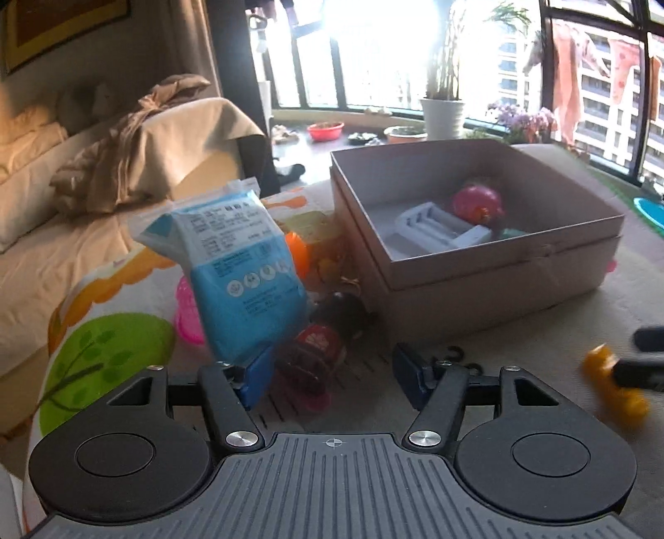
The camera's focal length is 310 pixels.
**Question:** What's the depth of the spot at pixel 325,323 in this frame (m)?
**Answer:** 0.17 meters

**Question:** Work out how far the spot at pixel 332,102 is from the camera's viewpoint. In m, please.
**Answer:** 2.92 meters

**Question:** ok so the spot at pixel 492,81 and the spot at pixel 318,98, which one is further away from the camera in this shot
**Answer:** the spot at pixel 318,98

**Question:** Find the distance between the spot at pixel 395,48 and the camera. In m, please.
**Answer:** 2.08 meters

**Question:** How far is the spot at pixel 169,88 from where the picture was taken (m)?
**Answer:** 0.75 meters

